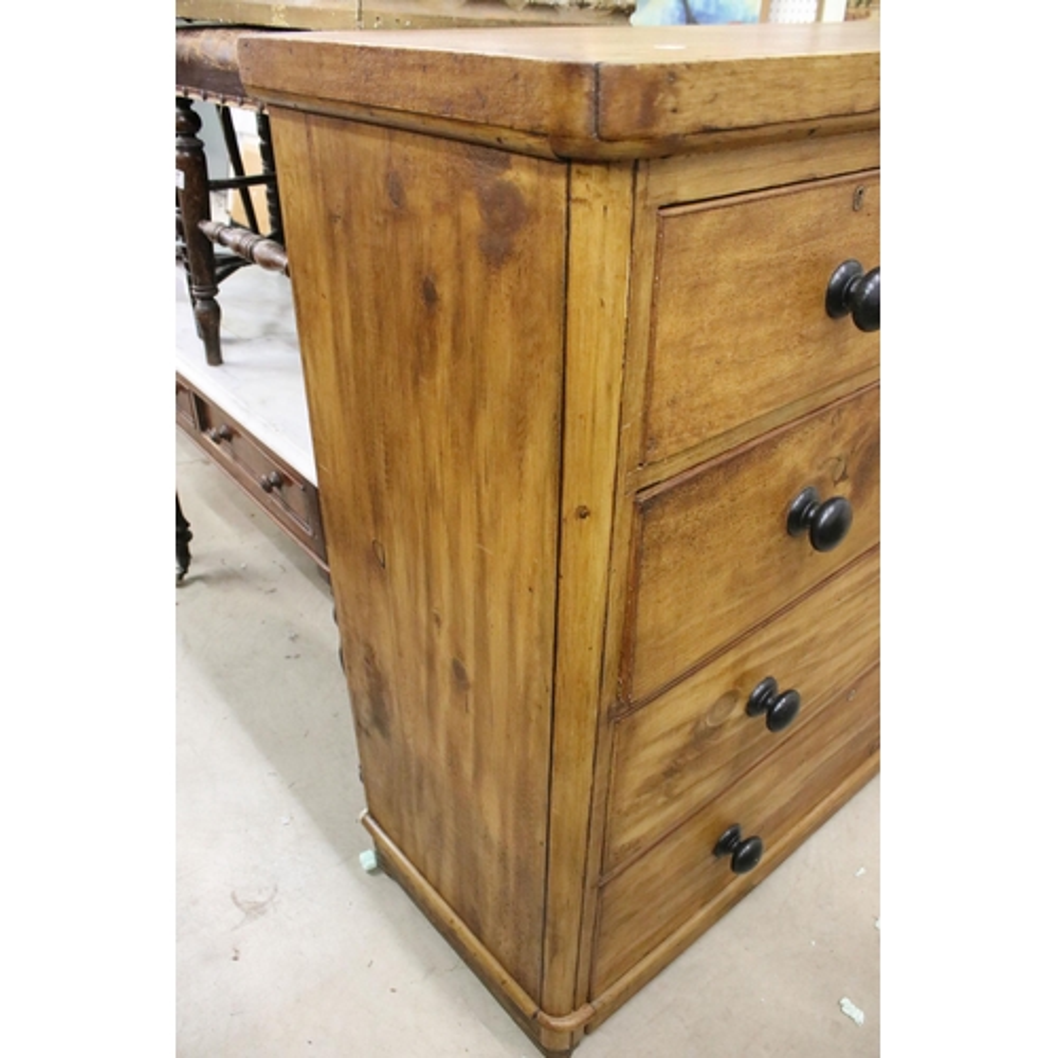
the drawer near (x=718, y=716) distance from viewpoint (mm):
1499
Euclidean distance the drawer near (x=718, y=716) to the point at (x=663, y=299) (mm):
593
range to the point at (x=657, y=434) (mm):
1156
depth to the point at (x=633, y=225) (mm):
1039
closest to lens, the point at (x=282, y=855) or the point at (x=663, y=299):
point at (x=663, y=299)
